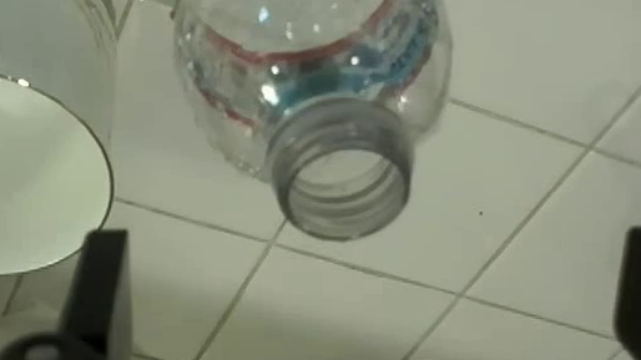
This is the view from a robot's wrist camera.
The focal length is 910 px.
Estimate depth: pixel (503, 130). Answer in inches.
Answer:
16.8 inches
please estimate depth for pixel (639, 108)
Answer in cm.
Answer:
42.6 centimeters
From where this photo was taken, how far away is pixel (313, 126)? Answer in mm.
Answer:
181 millimeters
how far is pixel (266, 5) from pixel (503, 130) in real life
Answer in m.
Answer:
0.255 meters
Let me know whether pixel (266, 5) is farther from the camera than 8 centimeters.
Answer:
yes
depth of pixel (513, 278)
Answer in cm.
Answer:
49.7 centimeters
